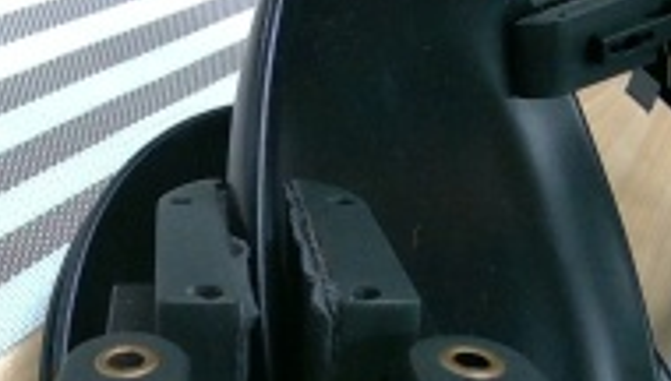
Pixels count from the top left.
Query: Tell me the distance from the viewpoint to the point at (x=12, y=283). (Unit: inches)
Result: The point at (x=12, y=283) sits about 7.4 in away.
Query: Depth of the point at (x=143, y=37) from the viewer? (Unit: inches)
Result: The depth is 11.0 in.
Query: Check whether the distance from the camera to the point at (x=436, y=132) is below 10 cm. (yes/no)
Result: No.
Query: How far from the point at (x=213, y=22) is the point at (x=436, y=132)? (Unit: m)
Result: Approximately 0.141 m.
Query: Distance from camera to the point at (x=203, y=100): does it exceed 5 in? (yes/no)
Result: Yes.
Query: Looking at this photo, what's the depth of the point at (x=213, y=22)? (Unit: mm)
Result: The depth is 311 mm.
